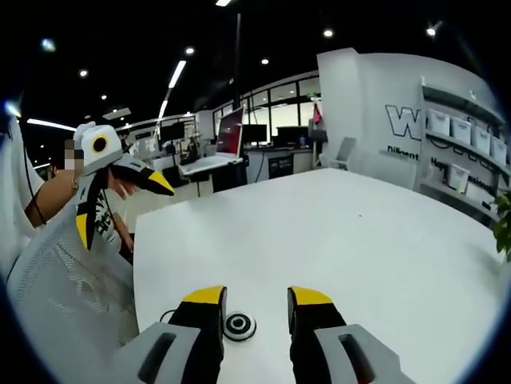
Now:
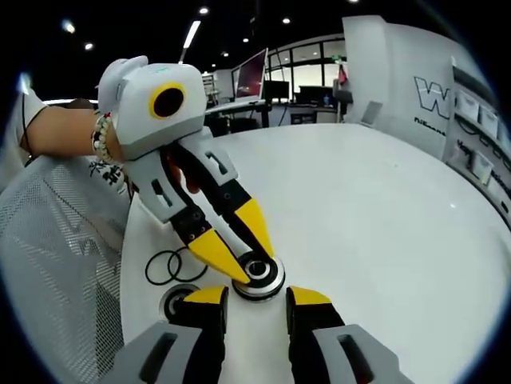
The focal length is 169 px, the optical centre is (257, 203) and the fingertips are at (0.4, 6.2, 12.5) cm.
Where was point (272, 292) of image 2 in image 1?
[250, 335]
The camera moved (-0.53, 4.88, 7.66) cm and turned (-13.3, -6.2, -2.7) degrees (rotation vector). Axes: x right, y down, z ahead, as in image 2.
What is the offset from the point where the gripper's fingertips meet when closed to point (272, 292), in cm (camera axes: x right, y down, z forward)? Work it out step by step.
Same point in image 1: (250, 335)
Lens distortion: too large to triangulate
Depth ≈ 11.3 cm
Right of the camera ≈ 1.1 cm
Down from the camera ≈ 6.5 cm
From the fingertips = (right, down, depth) - fingertips = (1.1, 6.5, 11.3) - (0.4, 6.2, 12.5) = (0.7, 0.3, -1.2) cm
If I closed now, would that point be between the fingertips? yes
